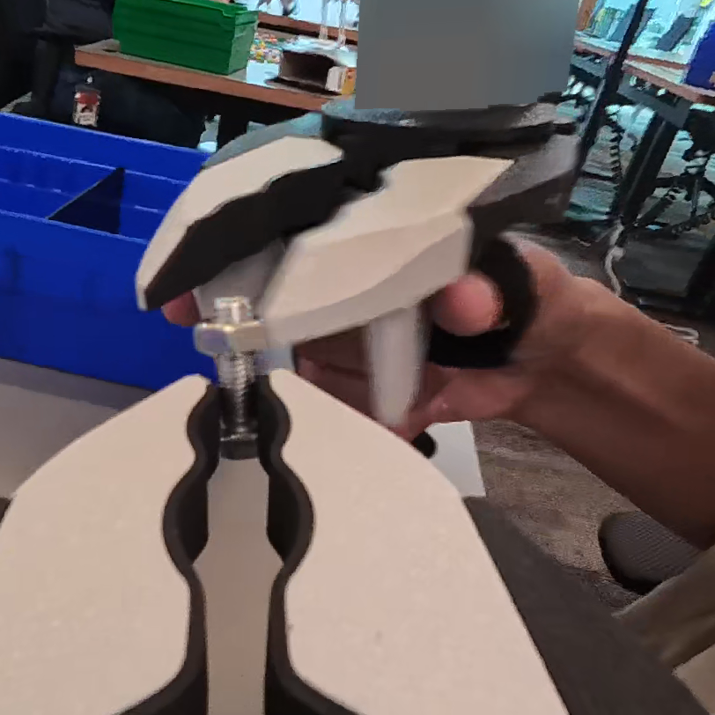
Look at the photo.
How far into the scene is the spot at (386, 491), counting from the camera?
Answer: 96 millimetres.
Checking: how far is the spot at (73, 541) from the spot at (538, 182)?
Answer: 142 millimetres.
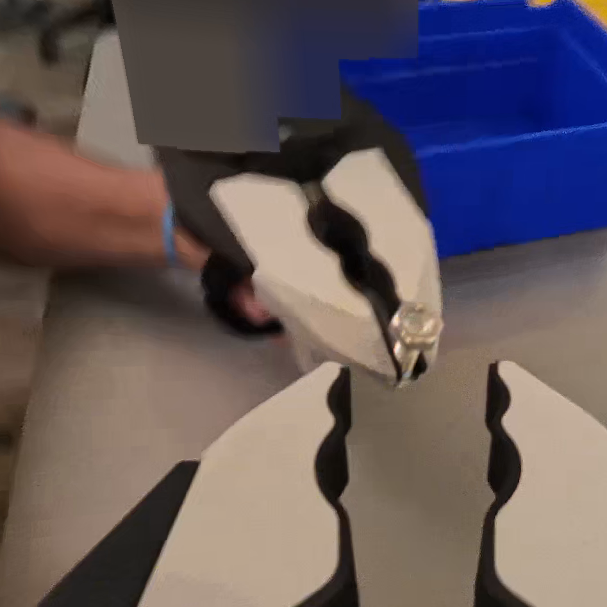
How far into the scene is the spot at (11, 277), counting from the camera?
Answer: 1130 millimetres.
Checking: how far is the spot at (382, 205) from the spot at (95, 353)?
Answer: 275 millimetres.
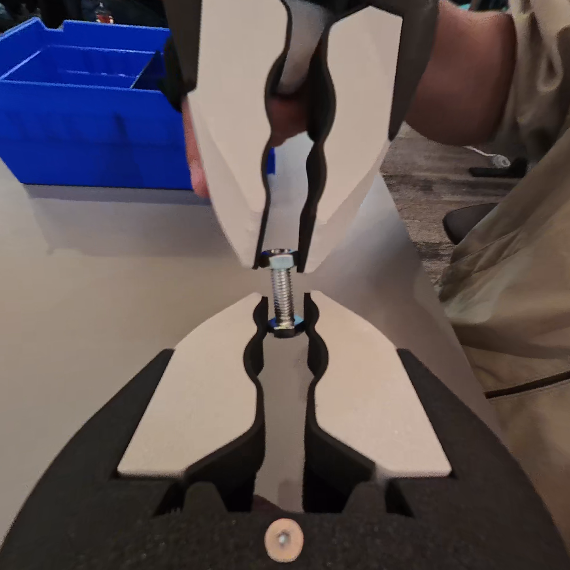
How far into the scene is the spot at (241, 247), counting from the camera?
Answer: 112 millimetres.
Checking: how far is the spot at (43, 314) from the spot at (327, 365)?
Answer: 263 millimetres.
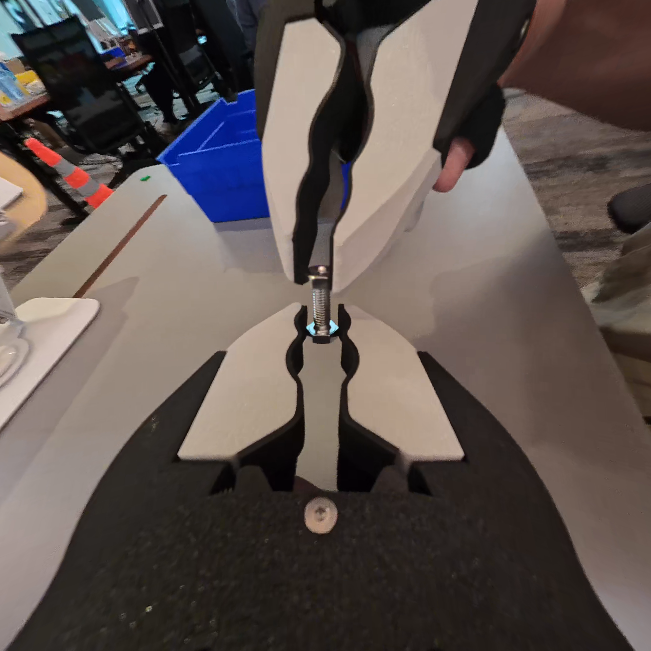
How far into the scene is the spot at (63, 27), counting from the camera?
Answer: 1717 millimetres.
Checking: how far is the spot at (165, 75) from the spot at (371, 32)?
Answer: 4021 millimetres.
